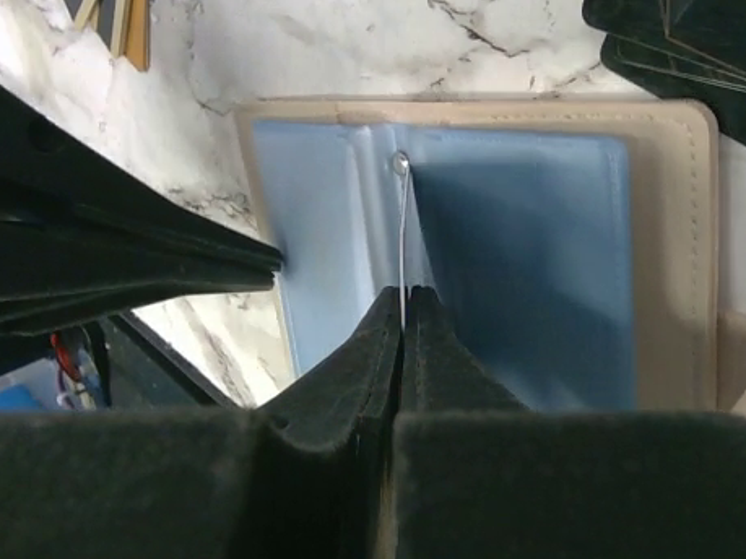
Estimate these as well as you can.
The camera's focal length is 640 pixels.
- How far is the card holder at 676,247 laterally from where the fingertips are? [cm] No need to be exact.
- Right 5 centimetres
